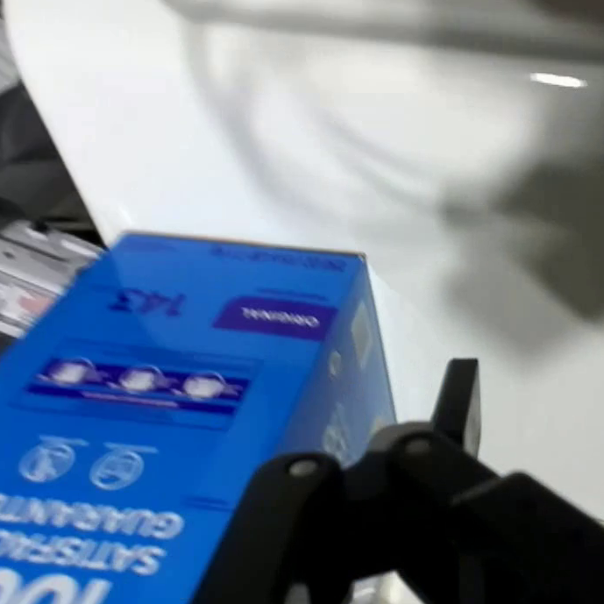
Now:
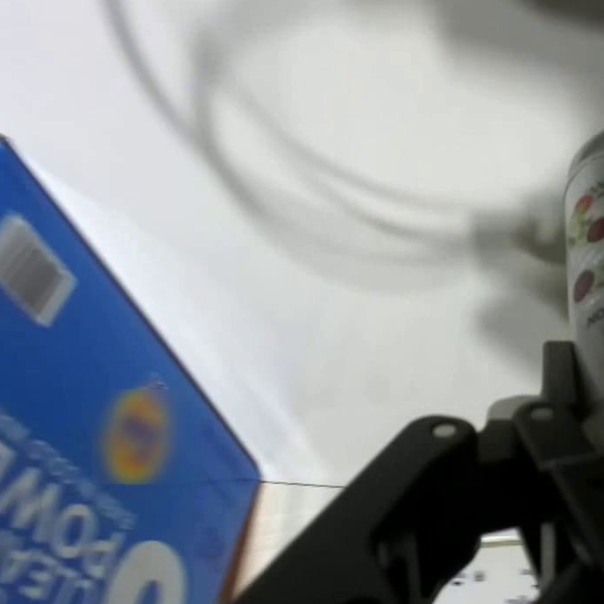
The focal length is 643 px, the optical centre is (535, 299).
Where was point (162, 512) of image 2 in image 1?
hidden
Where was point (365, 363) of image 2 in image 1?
[531, 408]
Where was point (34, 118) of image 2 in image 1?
[388, 242]
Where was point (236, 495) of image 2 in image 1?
hidden
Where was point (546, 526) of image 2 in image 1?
on the gripper
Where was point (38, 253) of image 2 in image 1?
[364, 322]
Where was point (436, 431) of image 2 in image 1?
on the gripper
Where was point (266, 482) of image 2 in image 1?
hidden
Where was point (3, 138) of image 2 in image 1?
[360, 251]
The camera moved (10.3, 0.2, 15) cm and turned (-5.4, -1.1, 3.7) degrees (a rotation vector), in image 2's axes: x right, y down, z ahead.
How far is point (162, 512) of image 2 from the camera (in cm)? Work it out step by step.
Same point in image 1: hidden, so can't triangulate
Depth ≈ 34.4 cm
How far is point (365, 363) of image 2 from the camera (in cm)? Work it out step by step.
Same point in image 1: (531, 408)
Lens distortion: small
Corrected for the turn = (531, 408) rotated by (5.4, 1.1, -3.7) degrees = (548, 346)
Parallax in x = 548 - 365 = 183 px
Pixels from centre = 548 - 535 = 13 px
Depth = (focal length * move right - pixels from centre * move ahead) / parallax = (643 * 10.3 - 13 * 15) / 183 = (6622.9 - 195) / 183 = 6427.9 / 183 = 35.1 cm
